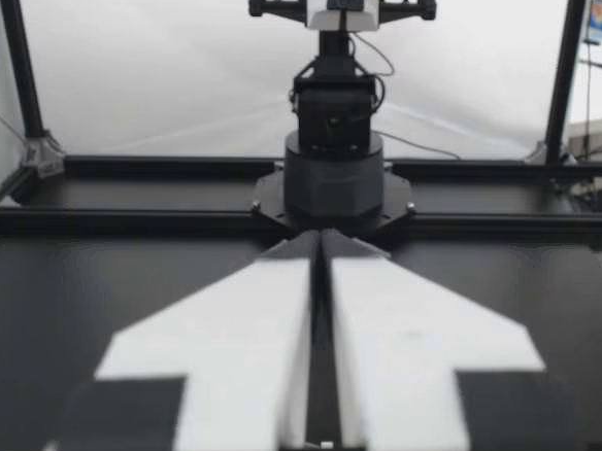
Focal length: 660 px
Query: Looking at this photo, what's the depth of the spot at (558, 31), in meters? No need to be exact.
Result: 0.86
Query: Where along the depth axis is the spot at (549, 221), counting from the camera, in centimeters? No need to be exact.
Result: 76
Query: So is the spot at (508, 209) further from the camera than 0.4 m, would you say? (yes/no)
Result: yes
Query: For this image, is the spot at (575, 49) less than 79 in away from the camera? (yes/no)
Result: yes
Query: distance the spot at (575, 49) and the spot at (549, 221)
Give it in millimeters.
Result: 243
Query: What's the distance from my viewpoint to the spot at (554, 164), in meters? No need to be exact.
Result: 0.90
